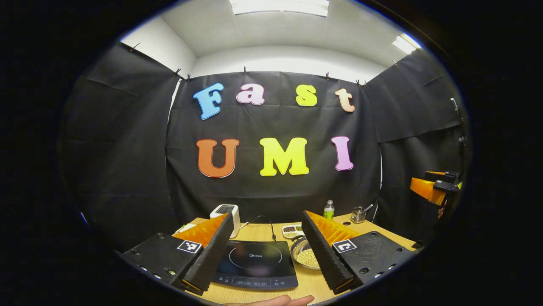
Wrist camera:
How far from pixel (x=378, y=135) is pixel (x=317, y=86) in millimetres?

711 mm

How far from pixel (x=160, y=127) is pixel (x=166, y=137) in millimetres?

101 mm

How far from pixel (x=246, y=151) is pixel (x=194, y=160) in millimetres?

365 mm

